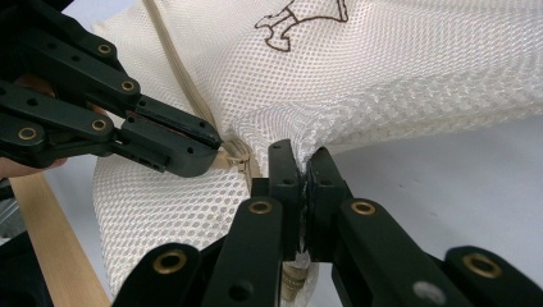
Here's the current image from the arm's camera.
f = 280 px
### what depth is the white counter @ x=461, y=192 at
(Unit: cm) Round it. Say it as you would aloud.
sixteen centimetres

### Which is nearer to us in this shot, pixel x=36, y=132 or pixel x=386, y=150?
pixel x=36, y=132

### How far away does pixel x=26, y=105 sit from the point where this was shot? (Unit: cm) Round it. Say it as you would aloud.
ten centimetres

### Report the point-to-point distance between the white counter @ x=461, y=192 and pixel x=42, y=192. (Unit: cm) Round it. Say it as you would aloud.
thirty-five centimetres

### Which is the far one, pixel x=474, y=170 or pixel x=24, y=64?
pixel x=474, y=170

